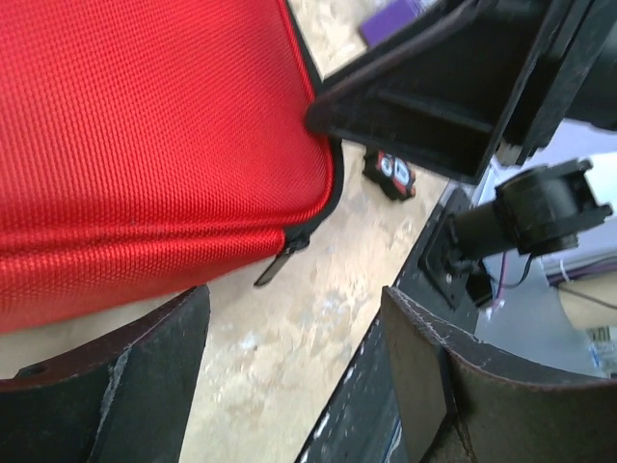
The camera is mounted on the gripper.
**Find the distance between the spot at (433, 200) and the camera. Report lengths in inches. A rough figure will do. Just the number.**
19

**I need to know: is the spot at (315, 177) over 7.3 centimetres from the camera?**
Yes

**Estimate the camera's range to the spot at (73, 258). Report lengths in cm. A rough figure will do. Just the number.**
10

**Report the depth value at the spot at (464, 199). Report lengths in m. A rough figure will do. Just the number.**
0.52

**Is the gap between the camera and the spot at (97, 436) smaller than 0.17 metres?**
Yes

